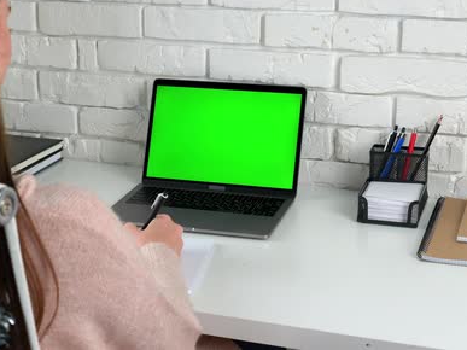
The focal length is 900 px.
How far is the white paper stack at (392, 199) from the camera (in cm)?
157.0
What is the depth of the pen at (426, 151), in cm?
164.5
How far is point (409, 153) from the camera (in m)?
1.661
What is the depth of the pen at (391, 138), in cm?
167.3
